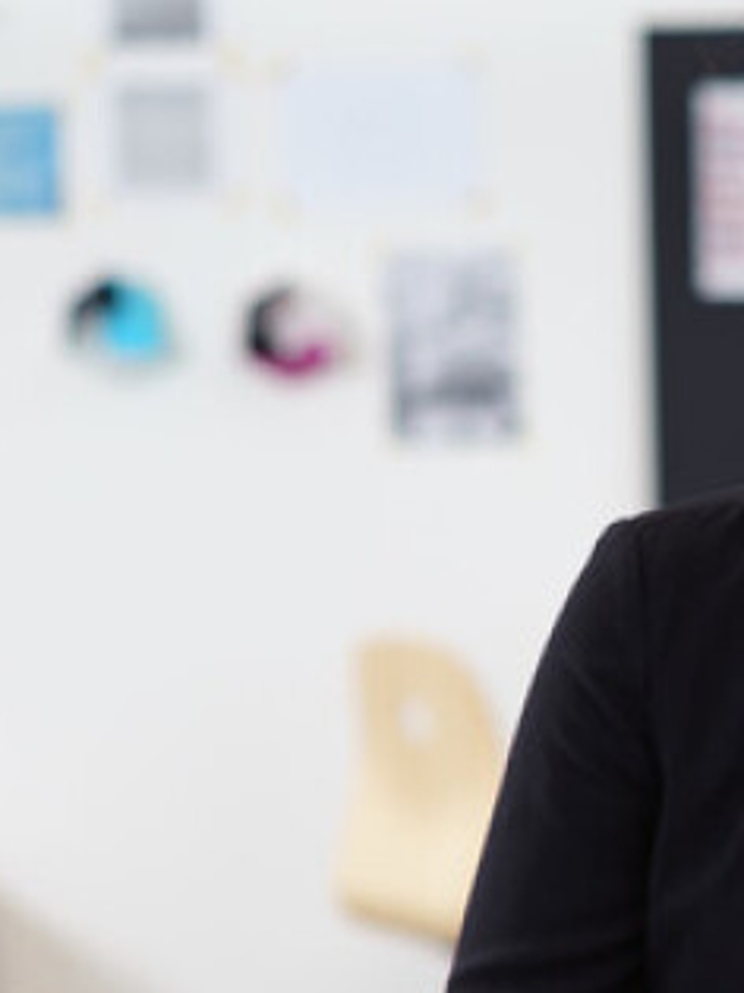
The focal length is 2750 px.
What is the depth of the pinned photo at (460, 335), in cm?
482.4
